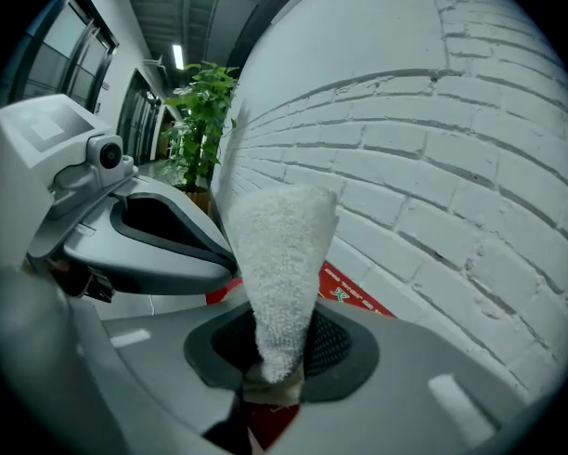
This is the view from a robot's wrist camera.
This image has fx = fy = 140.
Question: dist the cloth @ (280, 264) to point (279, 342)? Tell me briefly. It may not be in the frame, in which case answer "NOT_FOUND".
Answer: It's about 43 millimetres.

